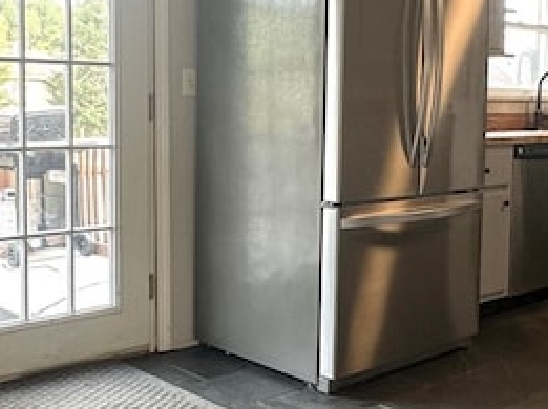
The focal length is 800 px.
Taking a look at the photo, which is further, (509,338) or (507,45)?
(507,45)

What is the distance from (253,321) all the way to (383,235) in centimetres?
64

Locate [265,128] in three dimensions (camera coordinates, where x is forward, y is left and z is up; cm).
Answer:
(310, 3, 30)

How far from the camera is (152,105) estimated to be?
326 centimetres

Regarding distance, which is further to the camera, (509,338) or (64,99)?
(509,338)

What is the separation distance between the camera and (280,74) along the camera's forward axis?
118 inches

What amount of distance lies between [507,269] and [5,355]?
243 cm

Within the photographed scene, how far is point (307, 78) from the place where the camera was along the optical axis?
9.51ft

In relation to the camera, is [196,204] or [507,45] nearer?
[196,204]

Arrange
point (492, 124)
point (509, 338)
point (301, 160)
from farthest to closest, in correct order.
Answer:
point (492, 124) → point (509, 338) → point (301, 160)

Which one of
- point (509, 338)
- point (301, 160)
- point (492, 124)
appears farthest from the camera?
point (492, 124)

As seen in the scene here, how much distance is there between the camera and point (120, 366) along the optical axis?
10.6 feet

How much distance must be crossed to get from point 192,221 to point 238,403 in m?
0.88

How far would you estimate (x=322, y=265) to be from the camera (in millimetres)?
2930

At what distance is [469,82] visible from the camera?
326cm

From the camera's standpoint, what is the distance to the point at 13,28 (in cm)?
287

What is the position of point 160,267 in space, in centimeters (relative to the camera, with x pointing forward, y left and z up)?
(339, 48, -26)

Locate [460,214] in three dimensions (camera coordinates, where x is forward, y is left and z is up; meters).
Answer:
(3.30, -0.77, -0.04)

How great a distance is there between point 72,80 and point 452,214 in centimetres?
160

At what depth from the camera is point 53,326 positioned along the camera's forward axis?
10.2 ft

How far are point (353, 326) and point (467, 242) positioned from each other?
0.71 meters

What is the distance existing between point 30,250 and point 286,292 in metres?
0.98

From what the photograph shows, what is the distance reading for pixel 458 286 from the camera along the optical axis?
3359mm
